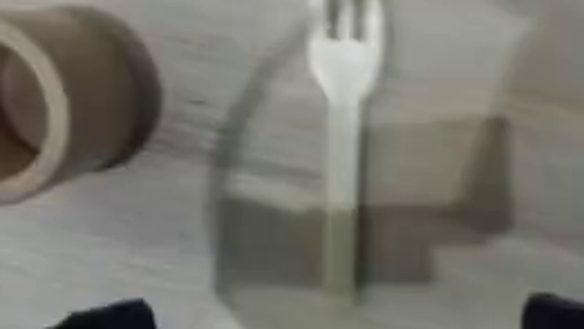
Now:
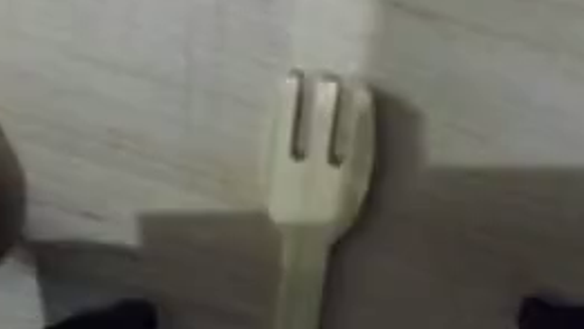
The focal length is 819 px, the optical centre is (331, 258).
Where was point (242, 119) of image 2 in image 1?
[297, 19]
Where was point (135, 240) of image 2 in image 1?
[227, 118]
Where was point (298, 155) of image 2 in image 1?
[335, 38]
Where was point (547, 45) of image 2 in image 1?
out of view
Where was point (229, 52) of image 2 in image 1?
out of view
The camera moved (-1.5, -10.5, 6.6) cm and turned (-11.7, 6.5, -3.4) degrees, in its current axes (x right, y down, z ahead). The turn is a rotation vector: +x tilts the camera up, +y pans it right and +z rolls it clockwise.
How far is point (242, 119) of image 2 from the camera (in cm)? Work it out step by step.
Match in image 1: (297, 19)
Lens distortion: small
Without the rotation = (297, 19) rotated by (11.7, -6.5, 3.4) degrees = (217, -186)
Disparity in y = -186 - 119 = -305 px
Pixels from centre = -186 - 258 = -444 px
Depth = (focal length * move down - pixels from centre * move ahead) / disparity = (819 * (-10.5) - (-444) * 6.6) / (-305) = (-8599.5 - (-2930.4)) / (-305) = -5669.1 / (-305) = 18.6 cm
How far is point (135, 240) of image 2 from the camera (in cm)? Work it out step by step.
Match in image 1: (227, 118)
Lens distortion: small
Without the rotation = (227, 118) rotated by (11.7, -6.5, 3.4) degrees = (136, -78)
Disparity in y = -78 - 240 = -318 px
Pixels from centre = -78 - 258 = -336 px
Depth = (focal length * move down - pixels from centre * move ahead) / disparity = (819 * (-10.5) - (-336) * 6.6) / (-318) = (-8599.5 - (-2217.6)) / (-318) = -6381.9 / (-318) = 20.1 cm
